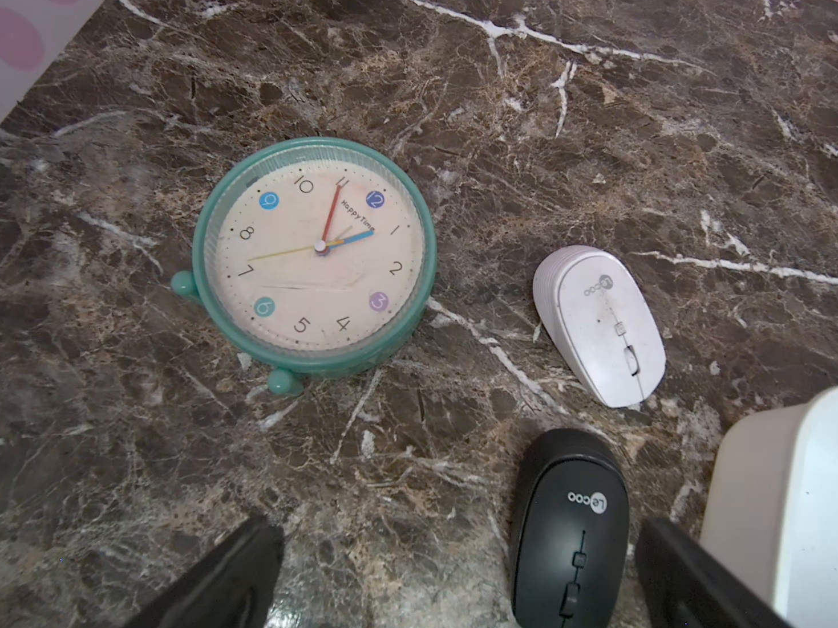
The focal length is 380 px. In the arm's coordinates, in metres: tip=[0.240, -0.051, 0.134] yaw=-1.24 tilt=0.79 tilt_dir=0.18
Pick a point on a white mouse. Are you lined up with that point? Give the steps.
White mouse: pixel (590, 302)
Spot straight below the gripper: (424, 489)
Gap right in the image ~ 0.091 m
Gap up in the image ~ 0.096 m
Image right, in the arm's axes = (cos(yaw), sin(yaw)) = (cos(-1.24), sin(-1.24)) = (0.325, -0.946)
Image up, in the arm's axes = (-sin(yaw), cos(yaw)) = (0.946, 0.325)
Move = gap right * image right + gap up * image up = 0.091 * (0.325, -0.946) + 0.096 * (0.946, 0.325) = (0.120, -0.055) m
Target = tip + move = (0.240, -0.051) + (0.120, -0.055) = (0.360, -0.106) m
Distance to move = sqrt(0.120**2 + (-0.055)**2) = 0.132 m
Lined up (within 0.02 m)? 0.132 >= 0.02, so no
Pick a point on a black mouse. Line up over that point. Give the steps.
Black mouse: pixel (571, 511)
Spot straight below the gripper: (424, 489)
Gap right in the image ~ 0.070 m
Gap up in the image ~ -0.007 m
Image right, in the arm's axes = (cos(yaw), sin(yaw)) = (cos(-1.24), sin(-1.24)) = (0.325, -0.946)
Image up, in the arm's axes = (-sin(yaw), cos(yaw)) = (0.946, 0.325)
Move = gap right * image right + gap up * image up = 0.070 * (0.325, -0.946) + (-0.007) * (0.946, 0.325) = (0.016, -0.068) m
Target = tip + move = (0.240, -0.051) + (0.016, -0.068) = (0.256, -0.119) m
Distance to move = sqrt(0.016**2 + (-0.068)**2) = 0.070 m
Lined up to begin with (within 0.02 m)? 0.070 >= 0.02, so no
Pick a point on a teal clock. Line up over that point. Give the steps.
Teal clock: pixel (312, 273)
Spot straight below the gripper: (424, 489)
Gap right in the image ~ -0.064 m
Gap up in the image ~ 0.103 m
Image right, in the arm's axes = (cos(yaw), sin(yaw)) = (cos(-1.24), sin(-1.24)) = (0.325, -0.946)
Image up, in the arm's axes = (-sin(yaw), cos(yaw)) = (0.946, 0.325)
Move = gap right * image right + gap up * image up = -0.064 * (0.325, -0.946) + 0.103 * (0.946, 0.325) = (0.077, 0.094) m
Target = tip + move = (0.240, -0.051) + (0.077, 0.094) = (0.317, 0.043) m
Distance to move = sqrt(0.077**2 + 0.094**2) = 0.122 m
Lined up to begin with (within 0.02 m)? 0.122 >= 0.02, so no
